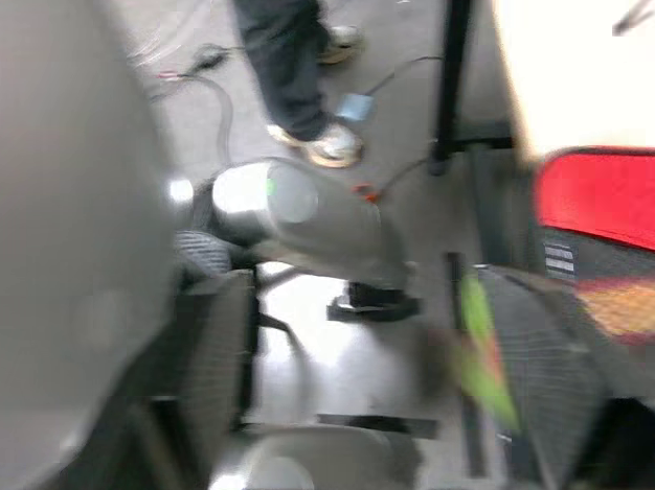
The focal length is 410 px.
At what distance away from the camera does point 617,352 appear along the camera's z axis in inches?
2.71

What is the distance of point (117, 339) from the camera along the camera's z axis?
10.2cm

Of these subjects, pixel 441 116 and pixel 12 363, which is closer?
pixel 12 363

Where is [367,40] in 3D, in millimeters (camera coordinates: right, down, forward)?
(119, -605, 1213)

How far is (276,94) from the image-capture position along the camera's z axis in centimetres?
88.2

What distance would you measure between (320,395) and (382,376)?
0.142 metres

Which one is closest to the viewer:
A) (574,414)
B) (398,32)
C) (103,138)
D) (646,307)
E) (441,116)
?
(574,414)

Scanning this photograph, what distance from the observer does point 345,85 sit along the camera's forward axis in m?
1.170

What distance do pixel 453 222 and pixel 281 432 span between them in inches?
30.83

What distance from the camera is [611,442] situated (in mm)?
65

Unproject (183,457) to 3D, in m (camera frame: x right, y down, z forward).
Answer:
(-0.023, 0.034, 0.065)

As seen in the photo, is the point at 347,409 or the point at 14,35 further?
the point at 347,409

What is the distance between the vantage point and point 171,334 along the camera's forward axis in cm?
7.2

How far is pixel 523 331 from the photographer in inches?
3.41

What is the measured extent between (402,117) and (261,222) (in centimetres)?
88.9

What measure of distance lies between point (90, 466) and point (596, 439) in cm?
7.5

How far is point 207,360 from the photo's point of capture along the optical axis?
76 millimetres

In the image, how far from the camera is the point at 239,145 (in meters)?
1.164

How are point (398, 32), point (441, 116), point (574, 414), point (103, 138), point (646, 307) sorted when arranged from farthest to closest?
point (398, 32) > point (441, 116) > point (646, 307) > point (103, 138) > point (574, 414)

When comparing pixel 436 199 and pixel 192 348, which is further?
pixel 436 199

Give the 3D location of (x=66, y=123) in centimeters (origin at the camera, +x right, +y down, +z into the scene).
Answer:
(-6.2, -2.9, 9.6)

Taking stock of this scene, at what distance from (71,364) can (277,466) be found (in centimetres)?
22.7
